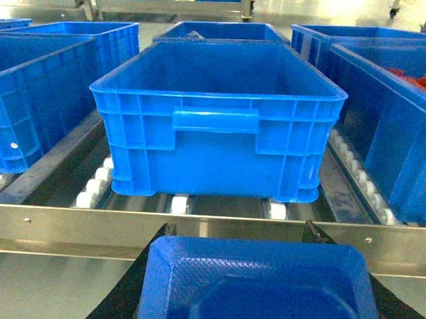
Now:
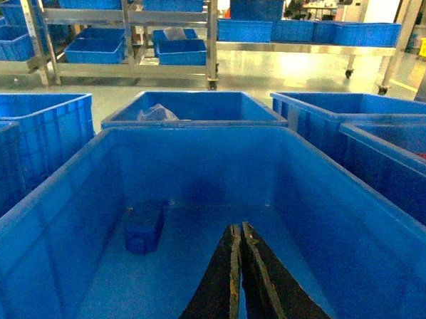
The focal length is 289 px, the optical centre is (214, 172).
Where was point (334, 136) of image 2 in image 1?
[326, 54]
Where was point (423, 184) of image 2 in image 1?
[362, 75]
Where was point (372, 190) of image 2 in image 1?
[315, 68]
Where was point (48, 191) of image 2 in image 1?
[133, 62]
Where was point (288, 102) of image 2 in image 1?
[302, 32]
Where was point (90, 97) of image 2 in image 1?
[137, 26]
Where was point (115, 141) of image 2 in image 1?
[162, 51]
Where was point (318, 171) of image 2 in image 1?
[295, 67]
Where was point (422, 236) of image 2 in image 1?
[323, 80]
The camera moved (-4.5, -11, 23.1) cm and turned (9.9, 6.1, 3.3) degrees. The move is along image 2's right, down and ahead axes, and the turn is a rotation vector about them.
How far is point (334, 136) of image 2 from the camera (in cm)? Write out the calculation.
Same point in image 1: (326, 54)
Lens distortion: small
Without the rotation = (326, 54) rotated by (-9.9, -6.1, -3.3) degrees = (282, 107)
Parallax in x = 282 - 334 = -52 px
Pixels from centre = 282 - 214 = 68 px
Depth = (focal length * move right - pixels from centre * move ahead) / parallax = (289 * (-4.5) - 68 * 23.1) / (-52) = (-1300.5 - 1570.8) / (-52) = -2871.3 / (-52) = 55.2 cm
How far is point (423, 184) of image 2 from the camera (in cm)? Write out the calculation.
Same point in image 1: (362, 75)
Lens distortion: small
Without the rotation = (362, 75) rotated by (-9.9, -6.1, -3.3) degrees = (316, 124)
Parallax in x = 316 - 423 = -107 px
Pixels from centre = 316 - 214 = 102 px
Depth = (focal length * move right - pixels from centre * move ahead) / parallax = (289 * (-4.5) - 102 * 23.1) / (-107) = (-1300.5 - 2356.2) / (-107) = -3656.7 / (-107) = 34.2 cm
